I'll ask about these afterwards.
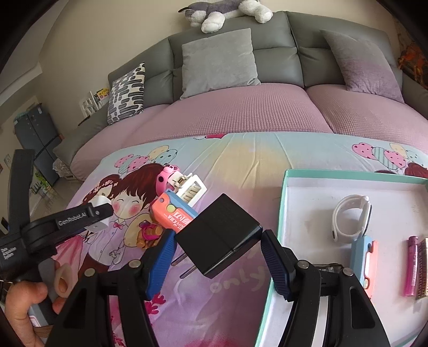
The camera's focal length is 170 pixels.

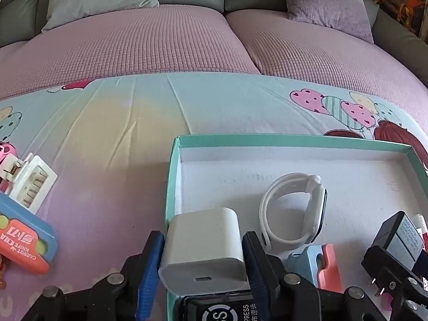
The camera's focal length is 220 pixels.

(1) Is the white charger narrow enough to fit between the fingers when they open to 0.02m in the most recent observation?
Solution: no
